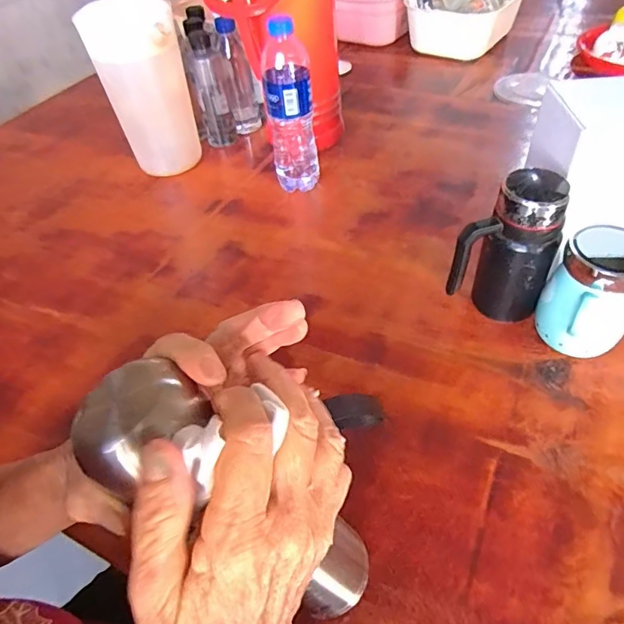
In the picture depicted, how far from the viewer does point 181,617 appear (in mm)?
176

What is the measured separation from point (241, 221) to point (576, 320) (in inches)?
18.28

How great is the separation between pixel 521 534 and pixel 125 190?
72.5 cm

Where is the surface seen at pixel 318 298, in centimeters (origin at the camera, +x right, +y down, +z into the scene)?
(0.8, -1.7, 58.2)

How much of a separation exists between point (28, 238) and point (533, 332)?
2.288ft

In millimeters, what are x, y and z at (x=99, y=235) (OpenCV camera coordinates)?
(-310, -113, 710)

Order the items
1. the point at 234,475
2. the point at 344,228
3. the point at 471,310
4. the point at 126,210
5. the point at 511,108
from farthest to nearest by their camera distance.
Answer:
the point at 511,108 → the point at 126,210 → the point at 344,228 → the point at 471,310 → the point at 234,475

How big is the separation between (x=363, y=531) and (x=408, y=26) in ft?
3.651

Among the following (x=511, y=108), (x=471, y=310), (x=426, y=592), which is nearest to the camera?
(x=426, y=592)

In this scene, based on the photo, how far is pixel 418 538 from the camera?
1.258ft

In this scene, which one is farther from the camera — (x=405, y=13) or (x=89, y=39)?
(x=405, y=13)

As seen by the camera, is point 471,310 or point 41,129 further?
point 41,129

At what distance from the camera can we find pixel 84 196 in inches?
30.48

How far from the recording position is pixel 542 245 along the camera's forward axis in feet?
1.496

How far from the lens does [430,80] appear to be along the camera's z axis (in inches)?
39.57

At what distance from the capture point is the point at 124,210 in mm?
746

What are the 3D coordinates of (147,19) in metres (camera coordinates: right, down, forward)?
(-0.226, -0.402, 0.659)

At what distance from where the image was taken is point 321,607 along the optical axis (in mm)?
328

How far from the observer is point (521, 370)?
48.4cm

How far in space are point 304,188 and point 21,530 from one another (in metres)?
0.573

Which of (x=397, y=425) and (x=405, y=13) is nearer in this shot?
(x=397, y=425)

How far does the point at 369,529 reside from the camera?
0.395m

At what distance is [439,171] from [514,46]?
1.967ft
